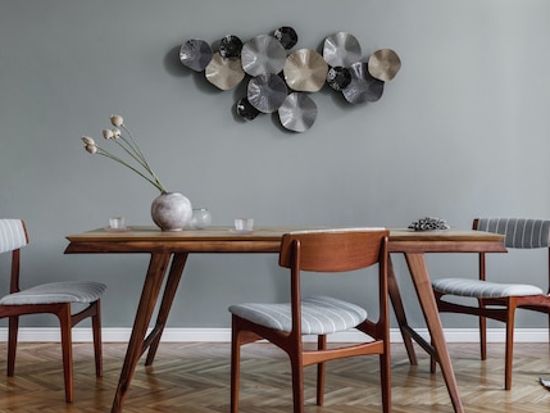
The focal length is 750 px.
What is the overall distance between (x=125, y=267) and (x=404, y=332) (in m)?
1.77

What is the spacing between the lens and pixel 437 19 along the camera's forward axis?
456cm

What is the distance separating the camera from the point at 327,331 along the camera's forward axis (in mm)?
2680

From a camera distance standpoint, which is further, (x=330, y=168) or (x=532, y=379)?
(x=330, y=168)

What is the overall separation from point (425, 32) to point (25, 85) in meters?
2.43

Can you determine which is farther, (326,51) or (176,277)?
(326,51)

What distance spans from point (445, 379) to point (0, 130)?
2.99 meters

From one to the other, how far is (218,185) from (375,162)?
0.96 m

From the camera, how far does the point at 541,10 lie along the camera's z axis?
4.55 metres

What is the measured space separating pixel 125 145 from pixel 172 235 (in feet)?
5.48

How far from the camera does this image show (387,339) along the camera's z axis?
2746 millimetres

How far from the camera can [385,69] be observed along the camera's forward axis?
14.8ft

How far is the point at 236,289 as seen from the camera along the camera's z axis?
456 cm

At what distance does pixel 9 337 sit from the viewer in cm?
364

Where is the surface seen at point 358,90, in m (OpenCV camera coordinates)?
(0.50, -0.70, 4.53)

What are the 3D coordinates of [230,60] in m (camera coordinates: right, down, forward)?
(-0.27, -0.87, 4.51)

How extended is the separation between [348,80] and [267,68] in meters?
0.49

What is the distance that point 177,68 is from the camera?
14.9ft

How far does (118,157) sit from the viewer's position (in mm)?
4498

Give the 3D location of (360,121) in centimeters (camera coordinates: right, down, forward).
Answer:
(52, -52, 457)

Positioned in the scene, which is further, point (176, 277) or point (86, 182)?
point (86, 182)
